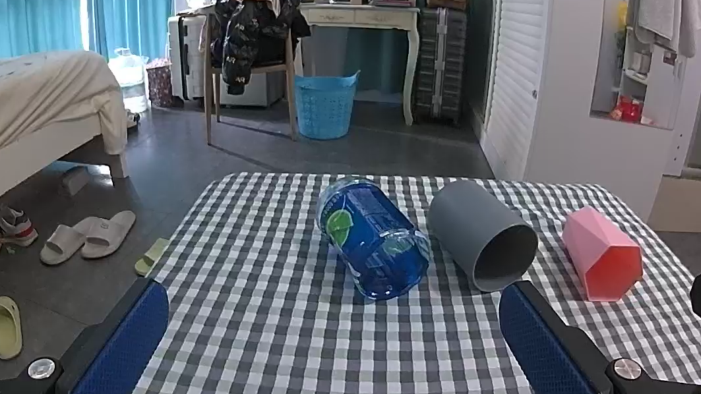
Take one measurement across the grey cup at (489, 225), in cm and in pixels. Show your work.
True size: about 6.9 cm
Edges: (450, 258), (511, 208)
Size in pixels = sqrt((511 - 450)^2 + (258 - 208)^2) = 79 px
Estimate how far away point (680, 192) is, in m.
1.208
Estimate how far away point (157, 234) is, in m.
1.298
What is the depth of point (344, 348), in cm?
27.9
